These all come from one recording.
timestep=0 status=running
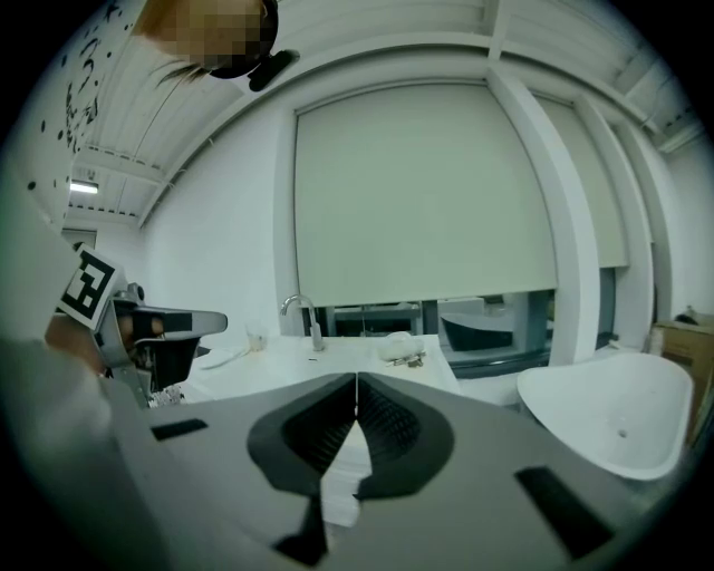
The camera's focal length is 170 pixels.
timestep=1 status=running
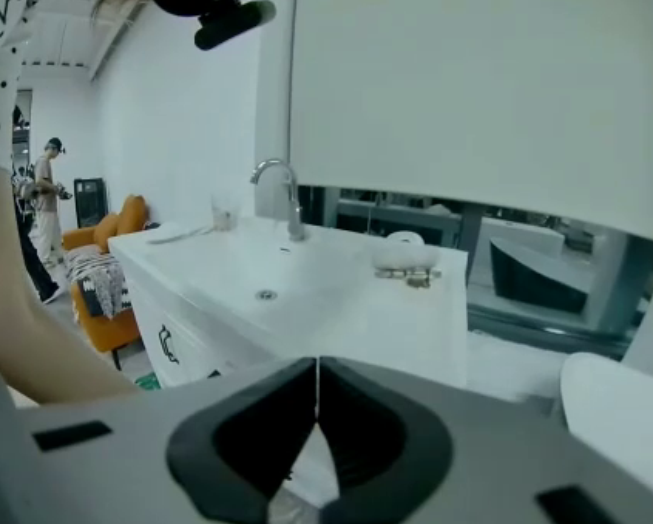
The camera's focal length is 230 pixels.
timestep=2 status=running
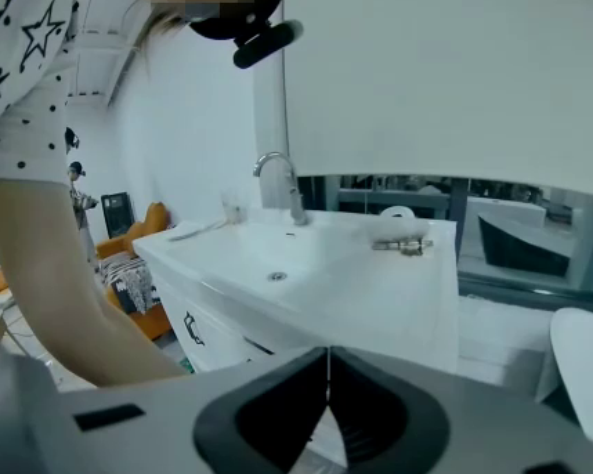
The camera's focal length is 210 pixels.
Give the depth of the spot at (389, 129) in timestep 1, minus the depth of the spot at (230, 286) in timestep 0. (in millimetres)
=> -213
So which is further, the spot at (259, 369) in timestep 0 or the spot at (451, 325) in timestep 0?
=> spot at (451, 325) in timestep 0
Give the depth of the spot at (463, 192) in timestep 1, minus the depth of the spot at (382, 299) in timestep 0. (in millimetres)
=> -206
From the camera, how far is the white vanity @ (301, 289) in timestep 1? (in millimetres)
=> 502
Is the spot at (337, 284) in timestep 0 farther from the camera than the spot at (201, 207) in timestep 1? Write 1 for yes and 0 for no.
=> 0
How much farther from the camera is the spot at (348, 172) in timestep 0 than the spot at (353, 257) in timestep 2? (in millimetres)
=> 394
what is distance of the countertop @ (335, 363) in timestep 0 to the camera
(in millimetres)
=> 614
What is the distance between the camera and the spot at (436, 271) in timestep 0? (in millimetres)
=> 791
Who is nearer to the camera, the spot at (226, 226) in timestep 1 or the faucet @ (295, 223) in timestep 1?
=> faucet @ (295, 223) in timestep 1
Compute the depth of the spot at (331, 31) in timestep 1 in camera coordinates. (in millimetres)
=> 667
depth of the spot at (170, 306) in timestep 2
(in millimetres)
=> 737
